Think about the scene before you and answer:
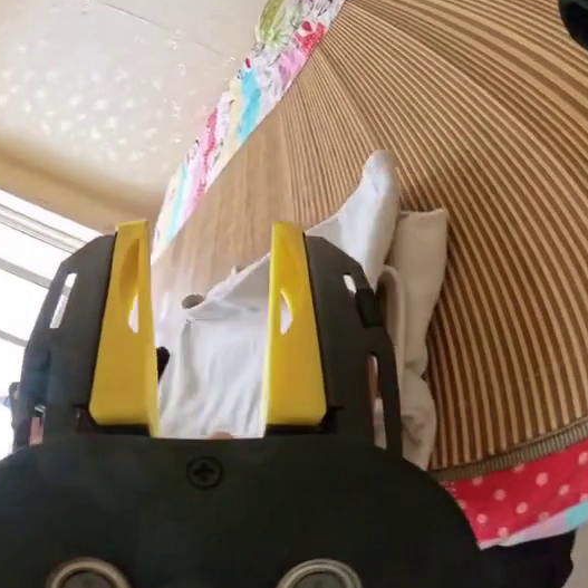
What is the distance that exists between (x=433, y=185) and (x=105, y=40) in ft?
5.693

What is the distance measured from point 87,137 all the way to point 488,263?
2.148m

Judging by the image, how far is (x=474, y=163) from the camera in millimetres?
266

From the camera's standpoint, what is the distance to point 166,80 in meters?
1.297

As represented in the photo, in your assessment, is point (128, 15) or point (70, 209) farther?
point (70, 209)

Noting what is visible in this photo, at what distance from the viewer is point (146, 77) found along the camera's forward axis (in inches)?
49.68

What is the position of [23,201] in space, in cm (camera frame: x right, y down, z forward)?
(-185.7, -58.8, 156.5)

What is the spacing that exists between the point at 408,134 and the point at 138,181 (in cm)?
200.5

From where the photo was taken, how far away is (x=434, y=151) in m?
0.309

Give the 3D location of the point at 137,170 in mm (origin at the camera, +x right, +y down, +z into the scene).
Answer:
(-1012, -806, 1774)

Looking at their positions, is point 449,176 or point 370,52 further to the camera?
point 370,52

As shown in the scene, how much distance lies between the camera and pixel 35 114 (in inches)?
51.04

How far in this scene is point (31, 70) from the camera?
41.58 inches

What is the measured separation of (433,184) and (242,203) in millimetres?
511

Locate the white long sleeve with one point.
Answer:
[221,360]

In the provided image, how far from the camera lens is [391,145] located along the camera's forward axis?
36.3cm

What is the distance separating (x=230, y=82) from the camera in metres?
1.332

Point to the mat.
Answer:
(540, 153)

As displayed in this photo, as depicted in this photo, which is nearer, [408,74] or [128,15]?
[408,74]
